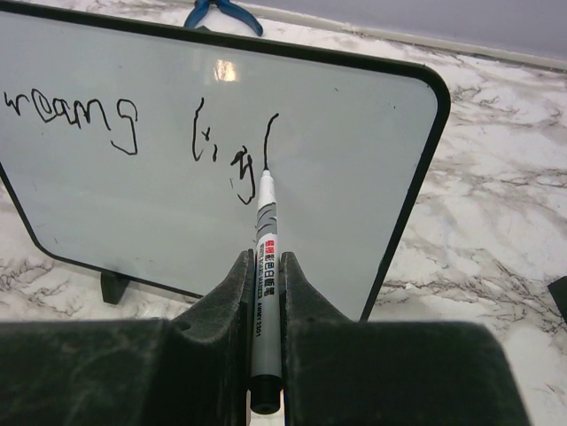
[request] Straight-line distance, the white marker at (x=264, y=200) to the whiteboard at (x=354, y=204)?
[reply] 5.9 cm
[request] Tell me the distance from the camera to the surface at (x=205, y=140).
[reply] 20.0 cm
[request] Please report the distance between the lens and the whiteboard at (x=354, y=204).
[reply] 20.1 cm
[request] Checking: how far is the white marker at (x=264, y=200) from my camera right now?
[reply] 17.1 cm
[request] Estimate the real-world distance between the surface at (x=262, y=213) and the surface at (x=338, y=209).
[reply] 6.0 cm
